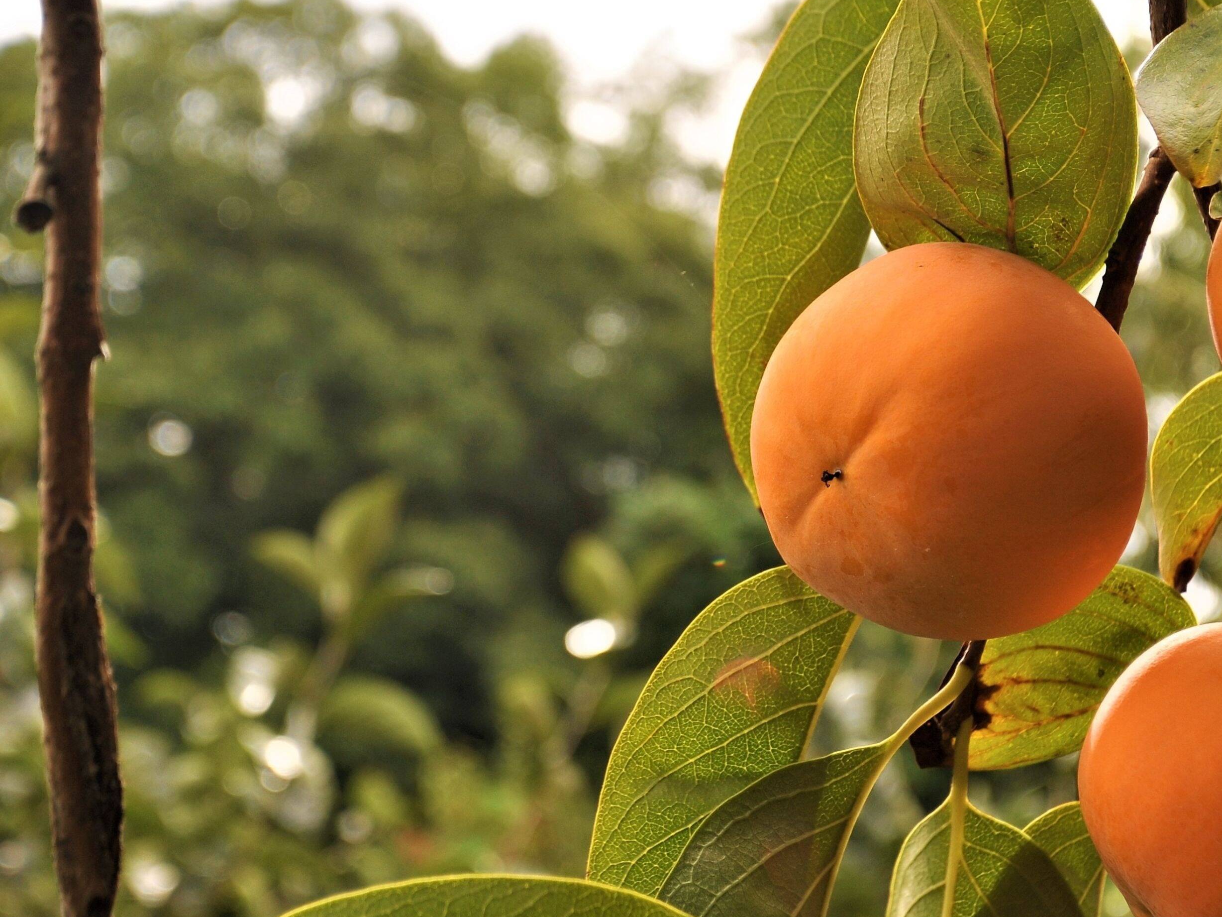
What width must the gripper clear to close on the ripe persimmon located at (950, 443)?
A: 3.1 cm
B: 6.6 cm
B
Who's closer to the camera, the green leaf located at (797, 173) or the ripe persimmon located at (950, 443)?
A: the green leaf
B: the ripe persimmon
B
